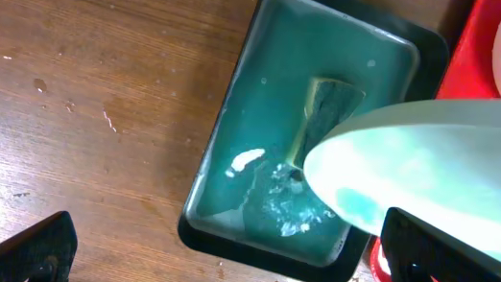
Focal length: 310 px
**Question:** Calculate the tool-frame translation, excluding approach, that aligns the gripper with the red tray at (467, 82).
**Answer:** 0.257 meters right; 0.042 meters down

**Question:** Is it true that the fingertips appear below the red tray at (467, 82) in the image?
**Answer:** yes

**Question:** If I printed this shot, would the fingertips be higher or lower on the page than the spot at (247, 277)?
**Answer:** higher

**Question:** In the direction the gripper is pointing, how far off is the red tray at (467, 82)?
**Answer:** 0.247 meters

